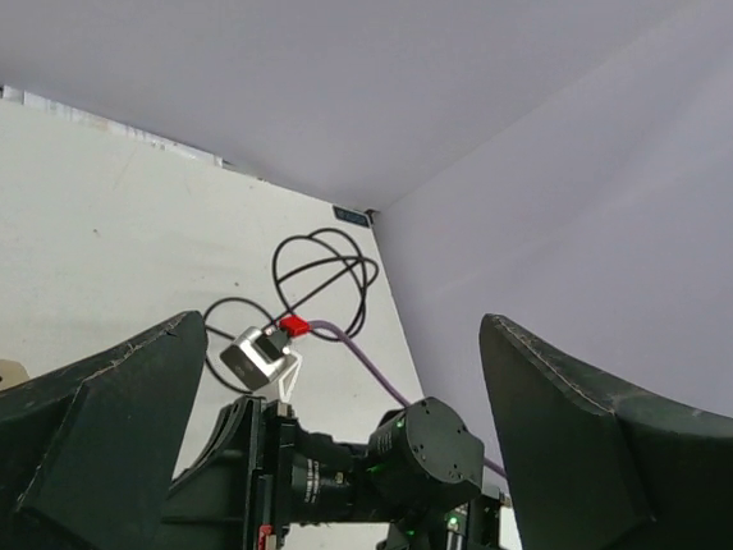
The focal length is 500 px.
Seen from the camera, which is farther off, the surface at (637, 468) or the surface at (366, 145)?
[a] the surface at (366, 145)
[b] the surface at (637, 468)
a
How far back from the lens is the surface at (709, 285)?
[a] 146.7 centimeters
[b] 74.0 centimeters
b
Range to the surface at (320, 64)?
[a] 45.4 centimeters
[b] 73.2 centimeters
b
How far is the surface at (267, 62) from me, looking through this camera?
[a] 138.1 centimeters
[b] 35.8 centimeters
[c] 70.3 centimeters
c
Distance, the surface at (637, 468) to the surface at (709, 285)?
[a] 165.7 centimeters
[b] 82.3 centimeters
b
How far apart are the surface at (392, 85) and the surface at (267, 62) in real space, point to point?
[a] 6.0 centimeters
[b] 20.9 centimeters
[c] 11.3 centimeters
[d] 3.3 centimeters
b
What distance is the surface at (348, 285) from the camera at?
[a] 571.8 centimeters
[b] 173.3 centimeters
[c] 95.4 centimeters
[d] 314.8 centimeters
c
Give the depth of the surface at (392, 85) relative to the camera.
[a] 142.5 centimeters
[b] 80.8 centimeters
b
